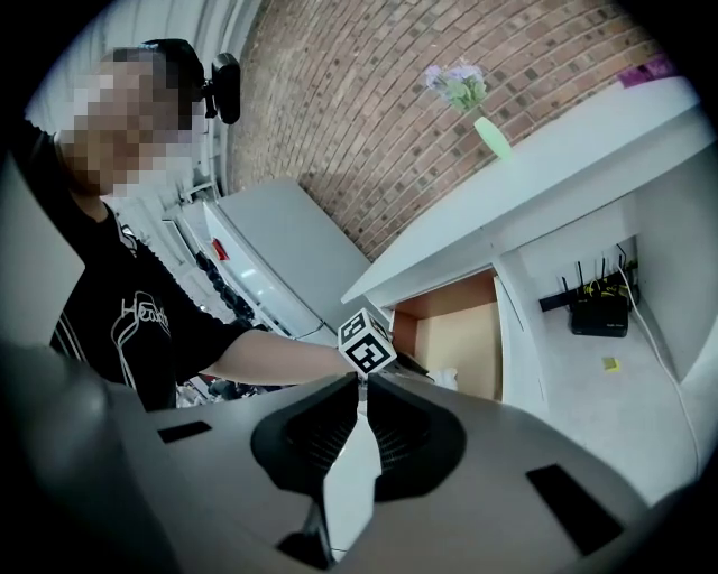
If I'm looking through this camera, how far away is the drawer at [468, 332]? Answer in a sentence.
The z-distance from the camera to the drawer at [468, 332] is 0.367 m.
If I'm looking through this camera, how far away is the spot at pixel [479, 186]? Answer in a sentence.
The z-distance from the camera to the spot at pixel [479, 186] is 0.317 m.
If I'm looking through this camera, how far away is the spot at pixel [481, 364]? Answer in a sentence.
The z-distance from the camera to the spot at pixel [481, 364] is 0.301 m.
